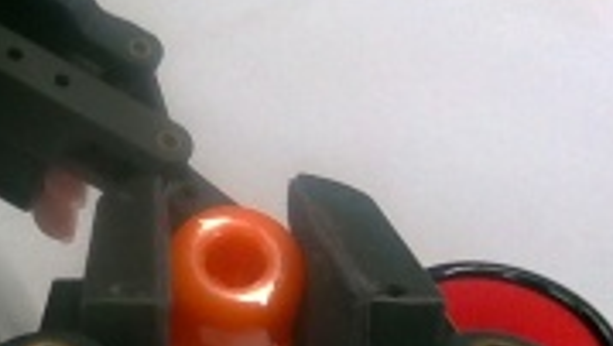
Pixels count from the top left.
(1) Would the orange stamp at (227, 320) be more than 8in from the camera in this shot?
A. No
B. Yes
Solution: A
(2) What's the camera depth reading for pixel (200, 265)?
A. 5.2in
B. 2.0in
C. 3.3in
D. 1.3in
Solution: C
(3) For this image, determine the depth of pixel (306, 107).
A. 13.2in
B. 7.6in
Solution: A
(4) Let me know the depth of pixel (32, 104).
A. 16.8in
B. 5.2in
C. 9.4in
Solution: B
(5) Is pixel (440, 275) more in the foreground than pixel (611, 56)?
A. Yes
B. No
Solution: A
